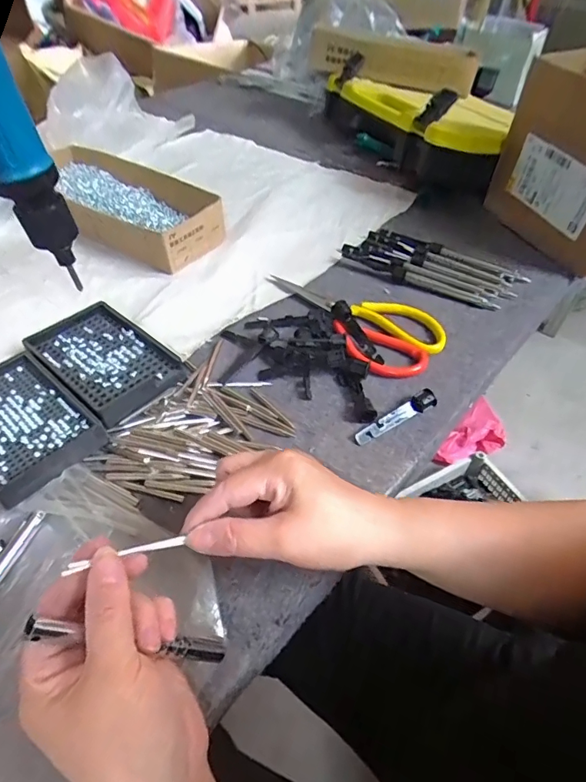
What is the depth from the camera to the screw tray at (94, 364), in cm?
43.9
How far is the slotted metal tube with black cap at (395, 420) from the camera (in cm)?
40.6
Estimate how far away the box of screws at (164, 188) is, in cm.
61.3
